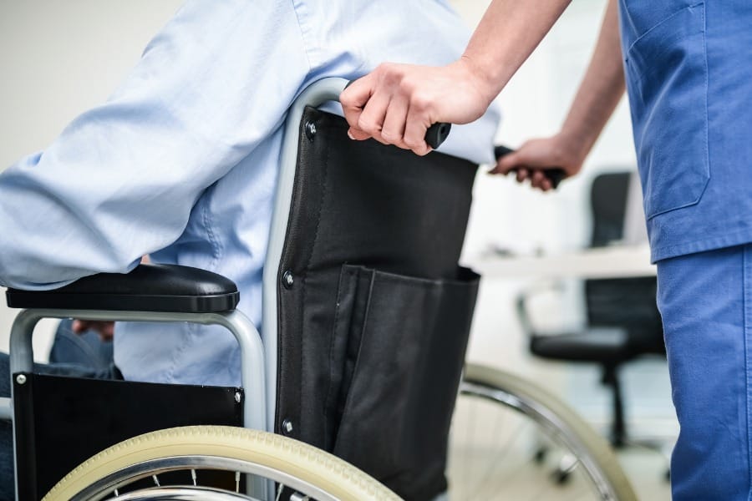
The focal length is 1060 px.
is the office chair nearer to camera compared to the white desk
Yes or no?
no
In this picture, how far from the camera is the surface at (52, 171)? A rough figure will do. Answer in a sentence.
Seen from the camera, the surface at (52, 171) lies at a depth of 112 centimeters.
From where this photo was taken, how far away is the black padded armrest at (138, 291)? A rough figure will do. Answer in a sentence.
The z-distance from the camera to the black padded armrest at (138, 291) is 114 centimeters.
Depth of the surface at (551, 10) from the viewer? A rough figure will do. Answer in a sentence.
The surface at (551, 10) lies at roughly 111 centimeters from the camera.
